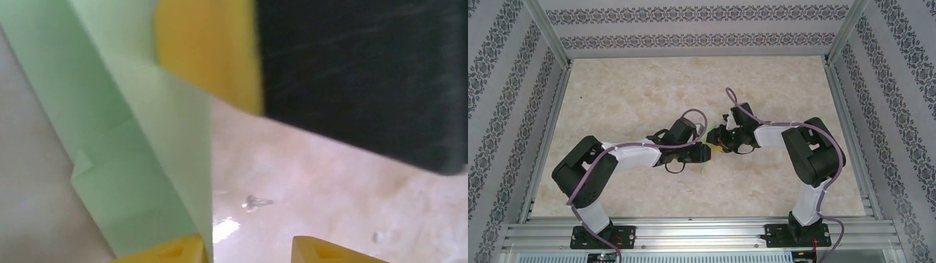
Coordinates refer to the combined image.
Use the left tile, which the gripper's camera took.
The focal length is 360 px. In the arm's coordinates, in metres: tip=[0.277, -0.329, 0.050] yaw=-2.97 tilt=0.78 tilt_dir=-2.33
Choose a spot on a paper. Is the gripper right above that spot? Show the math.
Paper: pixel (117, 17)
Spot straight below the gripper: (187, 220)
Error right in the image ≈ -0.025 m
Error up in the image ≈ 0.063 m
Image right, in the arm's axes = (cos(yaw), sin(yaw)) = (cos(-2.97), sin(-2.97)) = (-0.985, -0.171)
Image up, in the arm's axes = (-sin(yaw), cos(yaw)) = (0.171, -0.985)
Move = error right × image right + error up × image up = -0.025 × (-0.985, -0.171) + 0.063 × (0.171, -0.985) = (0.035, -0.058) m
Goal = tip + move = (0.277, -0.329) + (0.035, -0.058) = (0.312, -0.387) m
Distance to move = √(0.035² + (-0.058)²) = 0.068 m
Lined up (within 0.02 m)? 0.068 ≥ 0.02, so no
